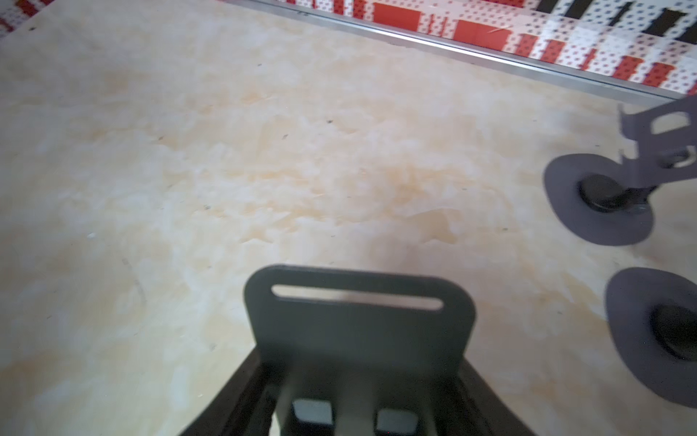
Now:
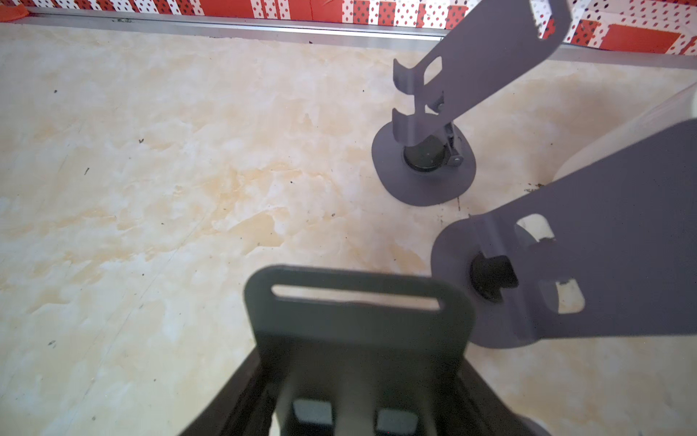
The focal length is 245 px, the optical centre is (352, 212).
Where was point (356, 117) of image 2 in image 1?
[528, 144]
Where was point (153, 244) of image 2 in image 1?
[340, 212]
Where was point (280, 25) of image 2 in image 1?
[441, 42]
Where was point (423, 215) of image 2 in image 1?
[597, 252]
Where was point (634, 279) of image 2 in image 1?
out of view
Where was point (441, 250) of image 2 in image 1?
[618, 291]
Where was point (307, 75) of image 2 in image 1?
[479, 95]
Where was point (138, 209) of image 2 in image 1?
[327, 179]
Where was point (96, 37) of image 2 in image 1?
[292, 26]
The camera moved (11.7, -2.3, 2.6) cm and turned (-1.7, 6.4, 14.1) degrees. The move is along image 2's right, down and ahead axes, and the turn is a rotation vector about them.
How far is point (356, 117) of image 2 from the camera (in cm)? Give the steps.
Match in image 1: (528, 144)
Lens distortion: small
Without the rotation = (528, 144) rotated by (1.7, -6.4, -14.1) degrees = (470, 105)
Shift in x = 470 − 356 = 114 px
Pixels from centre = 470 − 352 = 118 px
Depth = (focal length × move right − pixels from centre × move ahead) ÷ shift = (245 × 11.7 − 118 × 2.6) ÷ 114 = (2866.5 − 306.8) ÷ 114 = 2559.7 ÷ 114 = 22.5 cm
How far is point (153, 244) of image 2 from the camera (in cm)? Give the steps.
Match in image 1: (340, 212)
Lens distortion: small
Without the rotation = (340, 212) rotated by (1.7, -6.4, -14.1) degrees = (312, 211)
Shift in x = 312 − 153 = 159 px
Pixels from centre = 312 − 352 = -40 px
Depth = (focal length × move right − pixels from centre × move ahead) ÷ shift = (245 × 11.7 − (-40) × 2.6) ÷ 159 = (2866.5 − (-104)) ÷ 159 = 2970.5 ÷ 159 = 18.7 cm
